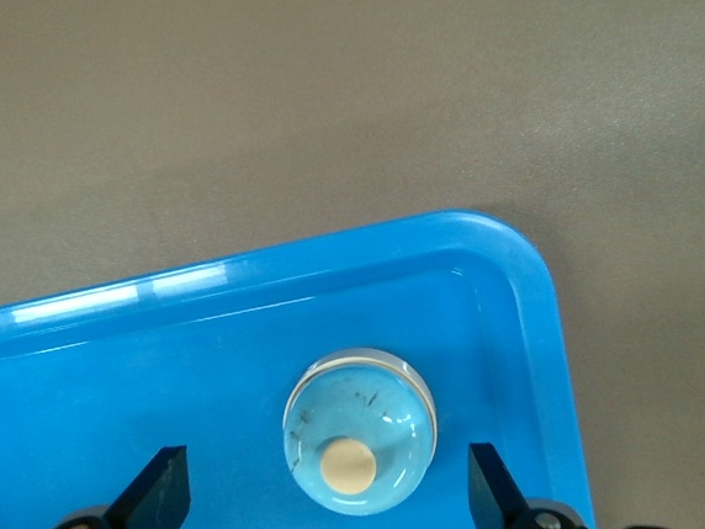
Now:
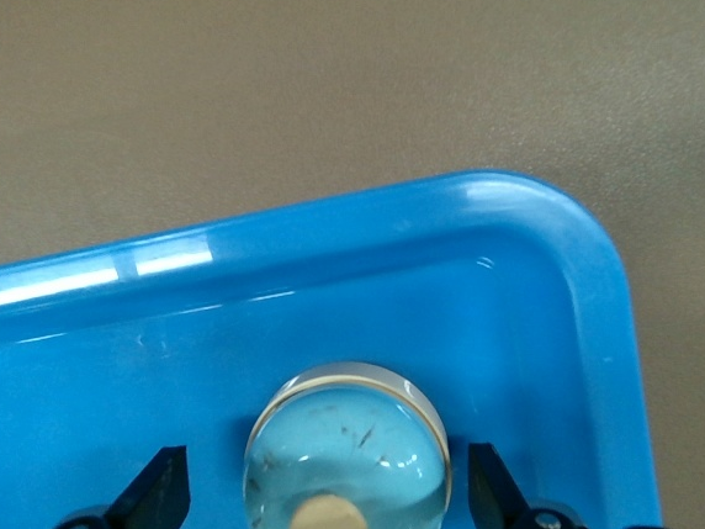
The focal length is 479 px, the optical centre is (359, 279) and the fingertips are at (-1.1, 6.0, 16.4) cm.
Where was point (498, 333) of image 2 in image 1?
[469, 323]
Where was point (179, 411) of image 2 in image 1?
[230, 387]
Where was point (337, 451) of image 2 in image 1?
[352, 409]
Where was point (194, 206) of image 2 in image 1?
[239, 233]
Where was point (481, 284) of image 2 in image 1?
[454, 287]
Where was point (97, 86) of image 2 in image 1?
[164, 144]
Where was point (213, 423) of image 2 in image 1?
[259, 394]
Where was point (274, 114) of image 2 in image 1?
[299, 163]
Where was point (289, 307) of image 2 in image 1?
[311, 309]
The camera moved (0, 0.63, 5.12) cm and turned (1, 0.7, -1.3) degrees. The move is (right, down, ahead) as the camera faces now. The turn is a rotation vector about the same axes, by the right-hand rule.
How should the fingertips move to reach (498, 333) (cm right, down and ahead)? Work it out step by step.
Same point in image 1: (469, 323)
Lens distortion: small
Without the rotation = (469, 323) rotated by (-1, -0.7, 1.3) degrees = (462, 334)
Parallax in x = 462 - 498 = -36 px
Pixels from centre = 462 - 359 = 103 px
Depth = (focal length × move right - pixels from centre × move ahead) / parallax = (479 × 0 - 103 × 5.12) / (-36) = (0 - 527.36) / (-36) = -527.36 / (-36) = 14.6 cm
Right of the camera = (x - centre x) × depth / focal length = (498 - 359) × 14.6 / 479 = 4.2 cm
Down from the camera = (y - centre y) × depth / focal length = (333 - 279) × 14.6 / 479 = 1.6 cm
From the fingertips = (right, down, depth) - fingertips = (4.2, 1.6, 14.6) - (-1.1, 6.0, 16.4) = (5.3, -4.4, -1.8) cm
Between the fingers? no
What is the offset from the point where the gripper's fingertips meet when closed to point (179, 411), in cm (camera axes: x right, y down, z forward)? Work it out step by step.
Same point in image 1: (230, 387)
Lens distortion: small
Without the rotation = (230, 387) rotated by (-1, -0.7, 1.3) degrees = (221, 393)
Parallax in x = 221 - 179 = 42 px
Pixels from centre = 221 - 359 = -138 px
Depth = (focal length × move right - pixels from centre × move ahead) / parallax = (479 × 0 - (-138) × 5.12) / 42 = (0 - (-706.56)) / 42 = 706.56 / 42 = 16.8 cm
Right of the camera = (x - centre x) × depth / focal length = (179 - 359) × 16.8 / 479 = -6.3 cm
Down from the camera = (y - centre y) × depth / focal length = (411 - 279) × 16.8 / 479 = 4.6 cm
From the fingertips = (right, down, depth) - fingertips = (-6.3, 4.6, 16.8) - (-1.1, 6.0, 16.4) = (-5.2, -1.4, 0.4) cm
Between the fingers? no
